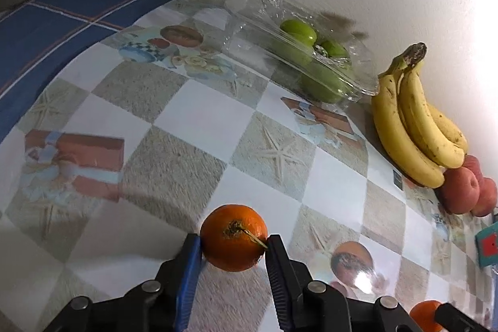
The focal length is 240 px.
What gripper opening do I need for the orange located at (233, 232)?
3.3 cm
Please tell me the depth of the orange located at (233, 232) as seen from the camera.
Depth: 11.6 cm.
